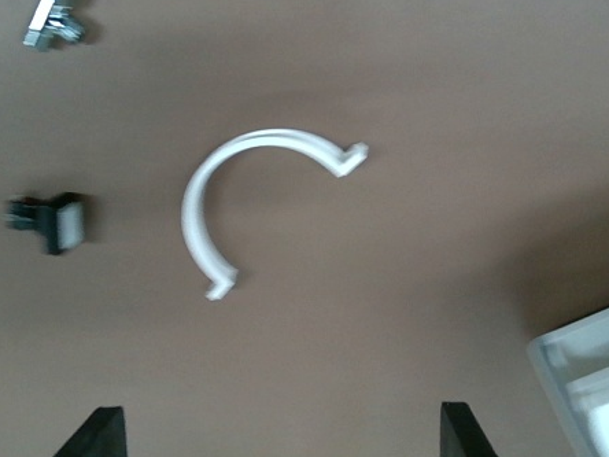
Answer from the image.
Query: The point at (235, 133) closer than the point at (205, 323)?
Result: yes
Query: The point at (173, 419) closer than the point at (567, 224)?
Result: no
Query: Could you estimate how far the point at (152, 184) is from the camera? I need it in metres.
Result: 0.478
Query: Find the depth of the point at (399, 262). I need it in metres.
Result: 0.499
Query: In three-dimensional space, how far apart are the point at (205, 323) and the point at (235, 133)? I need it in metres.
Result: 0.202
